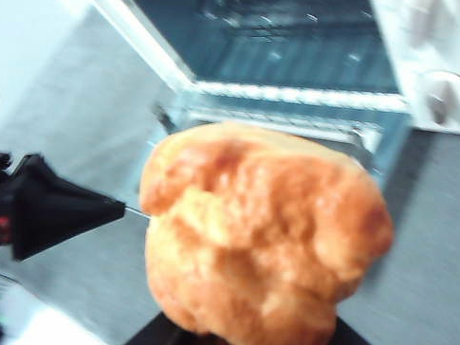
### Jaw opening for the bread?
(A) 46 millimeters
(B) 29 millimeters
A

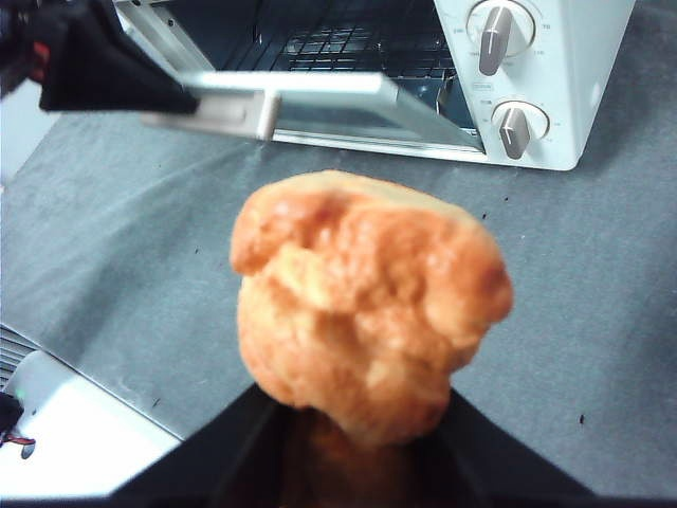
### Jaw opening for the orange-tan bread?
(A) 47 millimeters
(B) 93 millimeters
A

